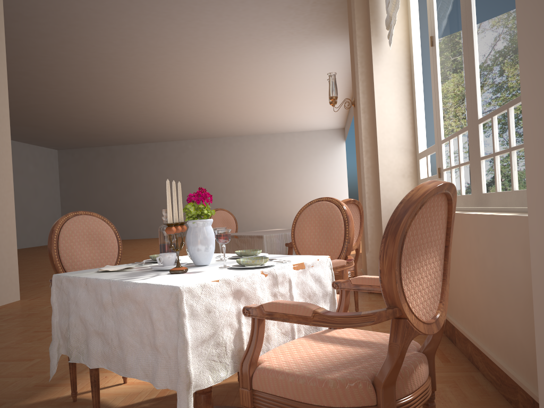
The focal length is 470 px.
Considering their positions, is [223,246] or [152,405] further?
[152,405]

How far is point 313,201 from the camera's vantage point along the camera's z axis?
2630 millimetres

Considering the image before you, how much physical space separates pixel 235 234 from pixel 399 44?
2.35 metres

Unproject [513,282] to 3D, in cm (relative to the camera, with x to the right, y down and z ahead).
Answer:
(96, 29, 187)

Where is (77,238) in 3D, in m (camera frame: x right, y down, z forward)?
(-0.99, 0.14, 2.38)

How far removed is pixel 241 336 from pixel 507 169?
5.22 feet

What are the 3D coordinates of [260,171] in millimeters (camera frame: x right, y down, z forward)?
(-468, -1551, 19291)

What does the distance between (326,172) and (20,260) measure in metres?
11.5

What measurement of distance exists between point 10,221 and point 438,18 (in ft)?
16.1

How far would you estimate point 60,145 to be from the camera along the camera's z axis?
19173mm

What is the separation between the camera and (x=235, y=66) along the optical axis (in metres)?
10.1

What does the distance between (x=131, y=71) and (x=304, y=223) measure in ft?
28.4

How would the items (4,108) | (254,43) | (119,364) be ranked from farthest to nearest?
(254,43) > (4,108) > (119,364)

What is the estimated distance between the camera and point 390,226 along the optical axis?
1.15m

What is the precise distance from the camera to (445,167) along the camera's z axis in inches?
135

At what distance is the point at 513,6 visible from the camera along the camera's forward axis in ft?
6.89

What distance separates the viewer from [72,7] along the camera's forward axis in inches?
271

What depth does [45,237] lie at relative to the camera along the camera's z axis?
1903 cm

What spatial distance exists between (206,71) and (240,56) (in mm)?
1231

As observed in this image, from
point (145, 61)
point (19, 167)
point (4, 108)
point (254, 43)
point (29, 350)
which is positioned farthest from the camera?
point (19, 167)

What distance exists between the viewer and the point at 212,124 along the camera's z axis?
16526mm

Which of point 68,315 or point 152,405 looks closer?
point 68,315

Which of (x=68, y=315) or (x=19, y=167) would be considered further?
(x=19, y=167)
